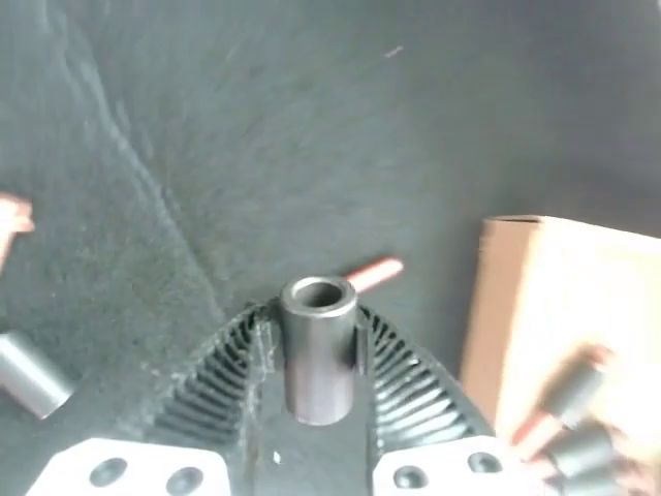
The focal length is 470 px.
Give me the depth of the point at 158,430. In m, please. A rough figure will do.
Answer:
0.09 m
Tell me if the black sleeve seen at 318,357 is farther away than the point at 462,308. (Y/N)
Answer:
N
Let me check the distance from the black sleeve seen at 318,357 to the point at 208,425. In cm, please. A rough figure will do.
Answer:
4 cm
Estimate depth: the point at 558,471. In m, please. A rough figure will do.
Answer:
0.27 m
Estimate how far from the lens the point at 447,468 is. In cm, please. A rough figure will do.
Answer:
8 cm
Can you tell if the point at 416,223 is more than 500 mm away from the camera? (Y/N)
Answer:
N
